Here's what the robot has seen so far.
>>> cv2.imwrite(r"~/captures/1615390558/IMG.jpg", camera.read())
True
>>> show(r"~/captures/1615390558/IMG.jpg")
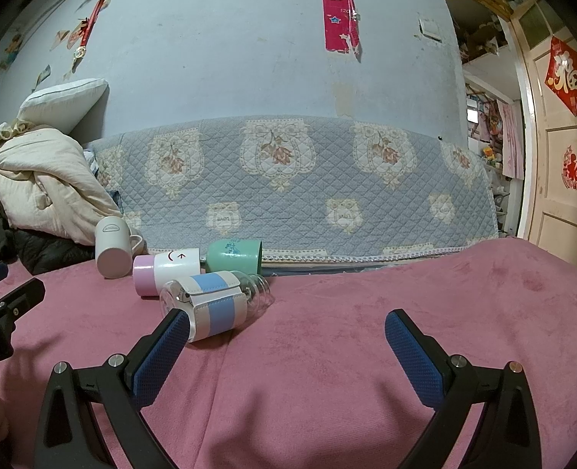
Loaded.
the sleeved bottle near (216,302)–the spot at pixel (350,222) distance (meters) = 0.392
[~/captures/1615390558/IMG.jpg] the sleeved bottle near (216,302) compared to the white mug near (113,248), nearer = sleeved bottle
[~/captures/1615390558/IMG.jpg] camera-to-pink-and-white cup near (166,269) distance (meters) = 0.298
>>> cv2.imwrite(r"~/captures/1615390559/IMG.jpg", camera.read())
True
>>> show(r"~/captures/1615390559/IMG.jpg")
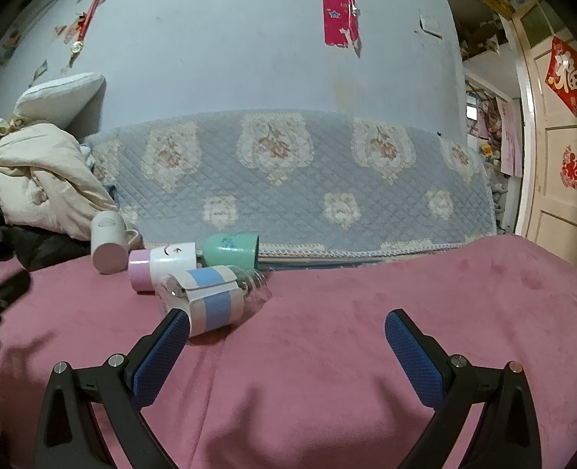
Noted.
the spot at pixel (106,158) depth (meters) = 0.554
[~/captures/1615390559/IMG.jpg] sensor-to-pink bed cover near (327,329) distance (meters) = 0.252
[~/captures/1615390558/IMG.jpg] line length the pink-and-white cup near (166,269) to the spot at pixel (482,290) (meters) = 0.509
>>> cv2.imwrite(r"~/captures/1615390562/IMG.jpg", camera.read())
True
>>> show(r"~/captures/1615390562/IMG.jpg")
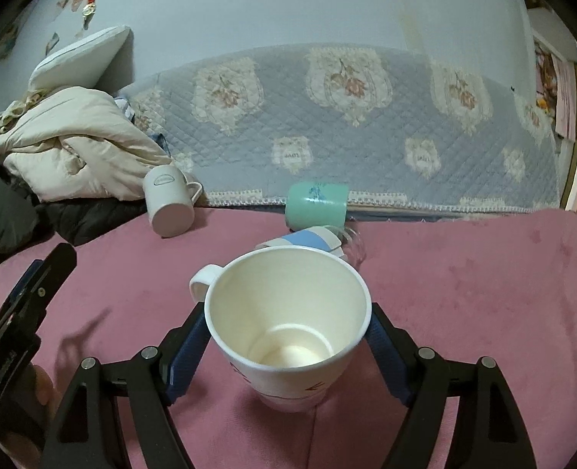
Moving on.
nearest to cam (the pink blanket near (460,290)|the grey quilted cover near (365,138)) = pink blanket
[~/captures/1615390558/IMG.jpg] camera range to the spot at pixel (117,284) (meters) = 0.322
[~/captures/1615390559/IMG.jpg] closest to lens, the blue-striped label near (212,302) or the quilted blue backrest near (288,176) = blue-striped label
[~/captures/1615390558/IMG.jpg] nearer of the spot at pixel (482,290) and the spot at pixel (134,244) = spot at pixel (482,290)
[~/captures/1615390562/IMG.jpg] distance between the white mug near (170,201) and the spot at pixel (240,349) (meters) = 0.272
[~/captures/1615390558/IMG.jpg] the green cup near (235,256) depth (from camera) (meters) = 0.363
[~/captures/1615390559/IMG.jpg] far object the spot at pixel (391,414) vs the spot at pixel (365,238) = spot at pixel (365,238)
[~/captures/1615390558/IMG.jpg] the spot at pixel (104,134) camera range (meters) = 0.632
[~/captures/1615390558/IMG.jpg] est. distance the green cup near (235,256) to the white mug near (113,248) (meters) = 0.222
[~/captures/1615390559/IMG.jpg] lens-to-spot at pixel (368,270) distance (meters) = 0.433
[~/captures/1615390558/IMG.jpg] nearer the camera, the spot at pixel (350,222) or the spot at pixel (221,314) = spot at pixel (221,314)
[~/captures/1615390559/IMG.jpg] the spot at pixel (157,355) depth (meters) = 0.069
